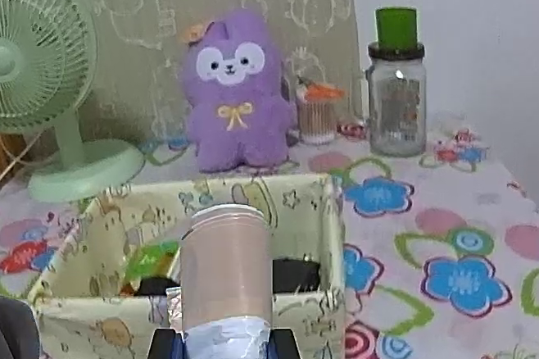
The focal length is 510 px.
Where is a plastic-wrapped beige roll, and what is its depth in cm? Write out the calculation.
Position in the image: (226, 272)
Edge pixels: (180, 267), (271, 262)
Size in the image = sqrt((271 - 180)**2 + (267 - 262)**2) = 91 px
Actual size ~ 2.4 cm
Depth = focal length * actual size / size in the image = 510 * 2.4 / 91 = 13.5 cm
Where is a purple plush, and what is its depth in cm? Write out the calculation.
Position in the image: (231, 76)
Edge pixels: (185, 95), (281, 84)
Size in the image = sqrt((281 - 185)**2 + (95 - 84)**2) = 97 px
Actual size ~ 12.7 cm
Depth = focal length * actual size / size in the image = 510 * 12.7 / 97 = 66.8 cm
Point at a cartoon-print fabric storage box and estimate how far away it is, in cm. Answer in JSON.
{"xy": [94, 331], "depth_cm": 29.7}
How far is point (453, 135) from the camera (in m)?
0.65
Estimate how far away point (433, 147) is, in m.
0.63
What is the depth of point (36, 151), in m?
0.82
